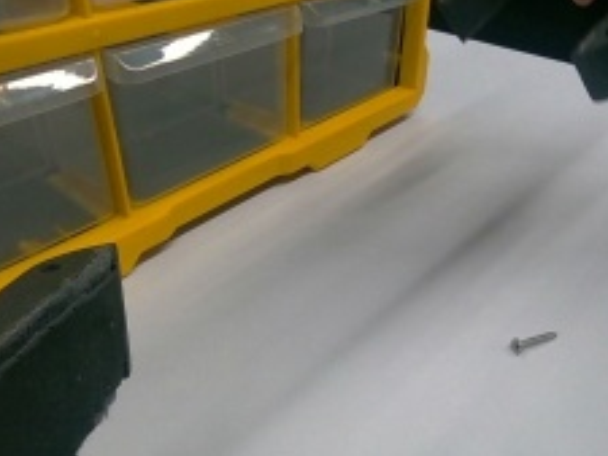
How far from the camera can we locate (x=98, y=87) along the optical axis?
0.249 meters

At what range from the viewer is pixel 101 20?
24.1 centimetres

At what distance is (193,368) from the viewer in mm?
247

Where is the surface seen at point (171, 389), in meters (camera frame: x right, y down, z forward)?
(-0.052, 0.065, 0.238)

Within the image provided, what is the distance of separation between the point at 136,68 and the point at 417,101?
24.7 centimetres

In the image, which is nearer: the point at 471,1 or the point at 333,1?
the point at 471,1

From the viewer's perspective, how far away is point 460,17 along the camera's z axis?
0.763 feet

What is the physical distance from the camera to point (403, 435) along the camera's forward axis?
0.715ft

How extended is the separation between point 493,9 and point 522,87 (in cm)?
28.9

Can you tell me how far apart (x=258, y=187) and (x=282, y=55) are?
3.15 inches

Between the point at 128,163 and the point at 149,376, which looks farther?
the point at 128,163

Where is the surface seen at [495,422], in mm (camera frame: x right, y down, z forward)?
(75, 76, 222)

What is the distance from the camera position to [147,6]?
0.842 feet

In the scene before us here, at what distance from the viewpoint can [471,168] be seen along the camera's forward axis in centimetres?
38.3

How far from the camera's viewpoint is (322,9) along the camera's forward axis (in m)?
0.329

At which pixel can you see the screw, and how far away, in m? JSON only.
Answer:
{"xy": [530, 341], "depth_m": 0.254}

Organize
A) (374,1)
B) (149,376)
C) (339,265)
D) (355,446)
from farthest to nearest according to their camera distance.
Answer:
(374,1) > (339,265) > (149,376) > (355,446)

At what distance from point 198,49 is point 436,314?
0.544 feet
